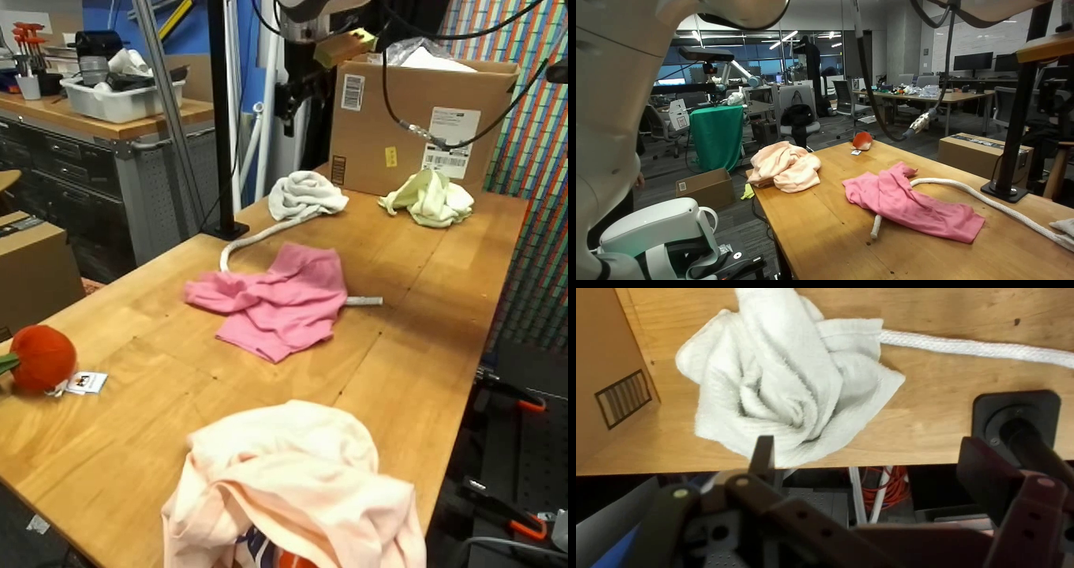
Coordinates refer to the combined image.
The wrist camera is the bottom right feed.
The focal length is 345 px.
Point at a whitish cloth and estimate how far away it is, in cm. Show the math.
Position in the image: (787, 366)
Edge pixels: (715, 315), (857, 434)
Size in pixels = sqrt((857 - 715)^2 + (434 - 315)^2) = 185 px
Physical size ≈ 18.7 cm
Depth = focal length * physical size / size in pixels = 345 * 18.7 / 185 = 34.9 cm
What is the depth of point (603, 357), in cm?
35.3
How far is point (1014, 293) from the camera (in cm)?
30.5
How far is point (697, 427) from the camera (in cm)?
36.1
